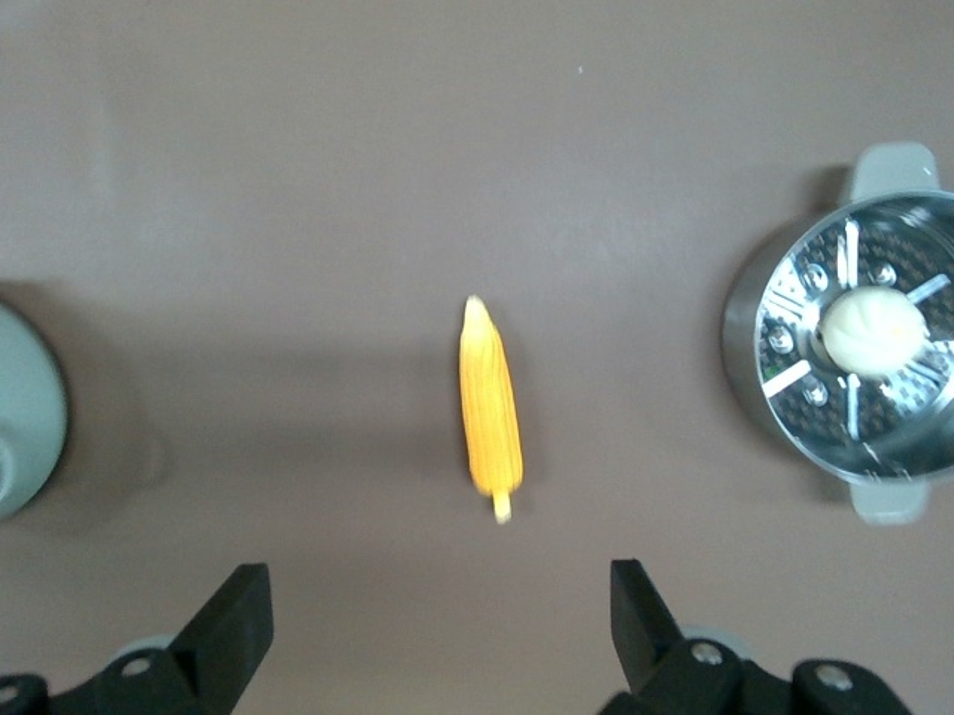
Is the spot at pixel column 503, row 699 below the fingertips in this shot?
yes
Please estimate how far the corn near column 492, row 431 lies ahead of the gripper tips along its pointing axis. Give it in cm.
roughly 35.6 cm
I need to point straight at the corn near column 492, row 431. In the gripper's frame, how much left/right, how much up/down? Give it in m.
right 0.025 m, then down 0.046 m
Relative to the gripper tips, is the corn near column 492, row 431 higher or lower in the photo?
higher
